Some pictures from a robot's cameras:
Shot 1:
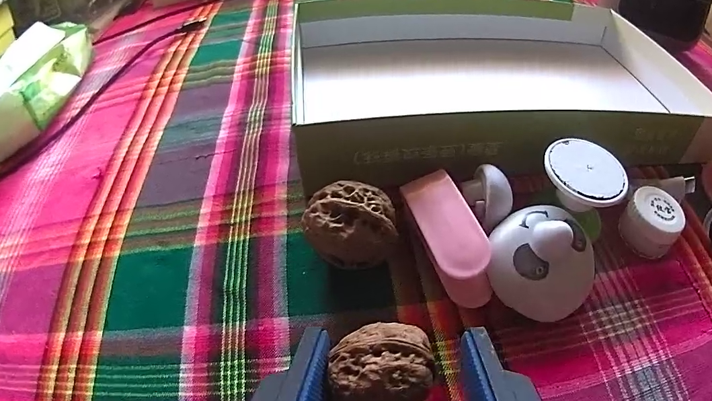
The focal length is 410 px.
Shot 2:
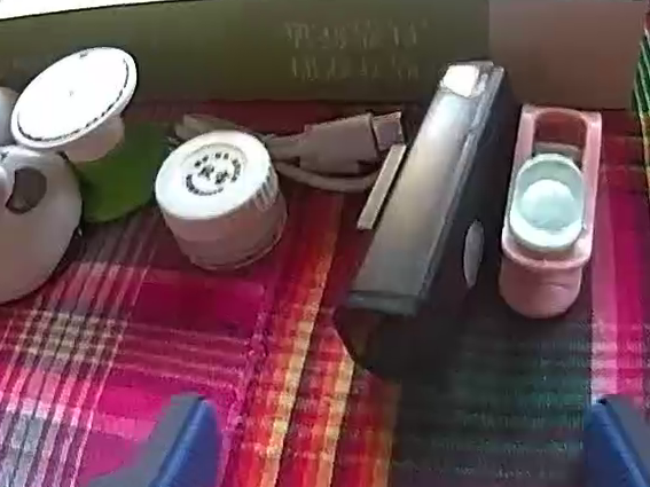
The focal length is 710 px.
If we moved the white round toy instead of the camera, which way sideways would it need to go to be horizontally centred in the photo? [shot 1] left
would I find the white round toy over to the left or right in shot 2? left
